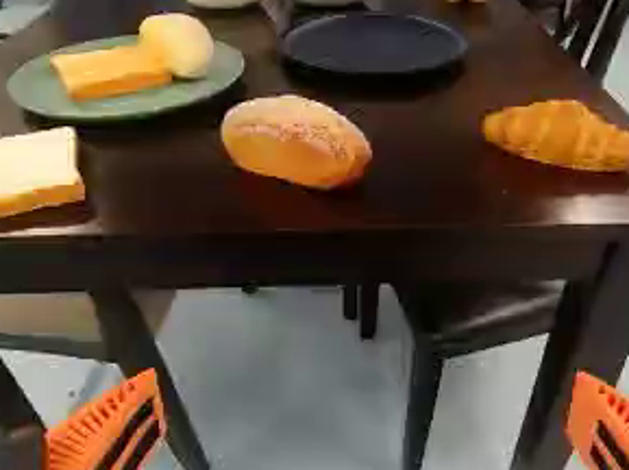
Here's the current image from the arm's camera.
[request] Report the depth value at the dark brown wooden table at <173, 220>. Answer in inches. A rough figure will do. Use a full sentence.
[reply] In this image, the depth of the dark brown wooden table at <173, 220> is roughly 16 inches.
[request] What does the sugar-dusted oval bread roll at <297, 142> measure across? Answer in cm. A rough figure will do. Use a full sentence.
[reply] The sugar-dusted oval bread roll at <297, 142> has a width of 7 centimetres.
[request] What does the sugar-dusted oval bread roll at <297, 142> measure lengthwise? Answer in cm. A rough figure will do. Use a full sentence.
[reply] The physical length of the sugar-dusted oval bread roll at <297, 142> comes to roughly 13 centimetres.
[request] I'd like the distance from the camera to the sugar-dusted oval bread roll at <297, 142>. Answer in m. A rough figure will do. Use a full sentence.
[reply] In this image, the depth of the sugar-dusted oval bread roll at <297, 142> is roughly 0.41 metres.
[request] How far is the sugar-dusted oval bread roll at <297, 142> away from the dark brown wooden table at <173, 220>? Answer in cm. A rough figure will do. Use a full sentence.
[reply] The distance separating the sugar-dusted oval bread roll at <297, 142> and the dark brown wooden table at <173, 220> is roughly 11 centimetres.
